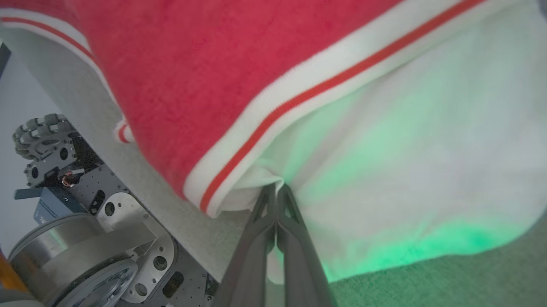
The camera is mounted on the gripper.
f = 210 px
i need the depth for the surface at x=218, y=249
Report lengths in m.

0.122 metres

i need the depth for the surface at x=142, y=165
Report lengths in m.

0.139 metres

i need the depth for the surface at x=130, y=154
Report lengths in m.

0.142 metres

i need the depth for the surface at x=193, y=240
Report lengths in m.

0.127 metres

